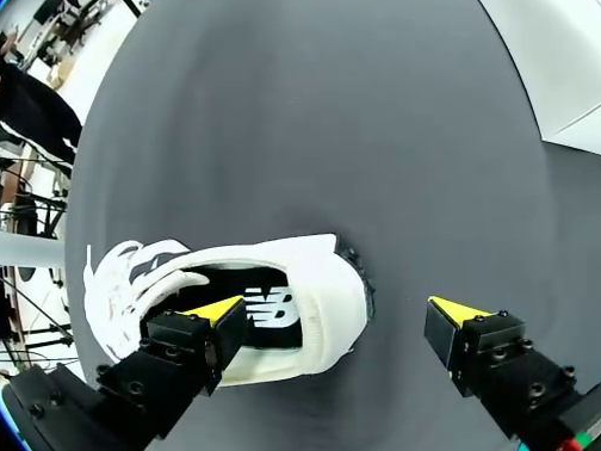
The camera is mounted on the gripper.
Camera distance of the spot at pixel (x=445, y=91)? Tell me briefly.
Its depth is about 201 millimetres.

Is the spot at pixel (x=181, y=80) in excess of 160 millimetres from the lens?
yes

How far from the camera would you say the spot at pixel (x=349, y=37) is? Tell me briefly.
Close to 225 millimetres.

